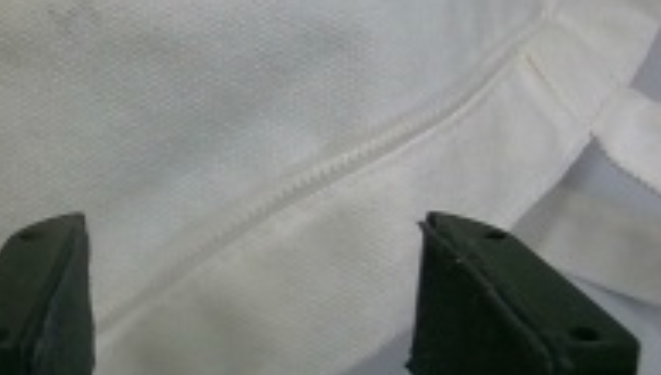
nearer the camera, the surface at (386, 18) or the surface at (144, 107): the surface at (144, 107)
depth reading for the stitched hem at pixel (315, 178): 144 millimetres
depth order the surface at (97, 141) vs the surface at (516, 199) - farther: the surface at (516, 199)
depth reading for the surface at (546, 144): 189 millimetres
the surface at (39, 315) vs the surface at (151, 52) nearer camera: the surface at (39, 315)
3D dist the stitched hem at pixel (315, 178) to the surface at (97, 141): 42 millimetres
